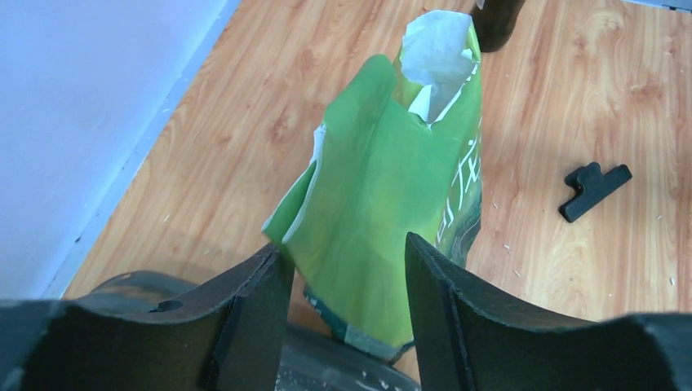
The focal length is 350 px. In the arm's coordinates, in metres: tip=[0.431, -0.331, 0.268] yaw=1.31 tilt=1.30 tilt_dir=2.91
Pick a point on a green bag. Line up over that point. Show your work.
Green bag: at (388, 183)
Where the gripper would land: (348, 240)
Error right in the picture ≈ 0.018 m
Error up in the picture ≈ 0.030 m
Picture right, in the arm's axes = (cos(yaw), sin(yaw)) = (cos(1.31), sin(1.31)) = (0.258, 0.966)
Picture up, in the arm's axes = (-sin(yaw), cos(yaw)) = (-0.966, 0.258)
Move = error right × picture right + error up × picture up = 0.018 × (0.258, 0.966) + 0.030 × (-0.966, 0.258) = (-0.024, 0.025) m
Goal = tip + move = (0.431, -0.331) + (-0.024, 0.025) = (0.407, -0.306) m
Distance to move = √((-0.024)² + 0.025²) = 0.035 m
Lined up to begin with (within 0.02 m)? 0.035 ≥ 0.02, so no
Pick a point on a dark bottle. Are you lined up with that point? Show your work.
Dark bottle: at (494, 18)
Where the gripper would land: (348, 240)
Error right in the picture ≈ 0.164 m
Error up in the picture ≈ 0.347 m
Picture right, in the arm's axes = (cos(yaw), sin(yaw)) = (cos(1.31), sin(1.31)) = (0.258, 0.966)
Picture up, in the arm's axes = (-sin(yaw), cos(yaw)) = (-0.966, 0.258)
Move = error right × picture right + error up × picture up = 0.164 × (0.258, 0.966) + 0.347 × (-0.966, 0.258) = (-0.293, 0.248) m
Goal = tip + move = (0.431, -0.331) + (-0.293, 0.248) = (0.138, -0.083) m
Distance to move = √((-0.293)² + 0.248²) = 0.384 m
Lined up (within 0.02 m)? 0.384 ≥ 0.02, so no
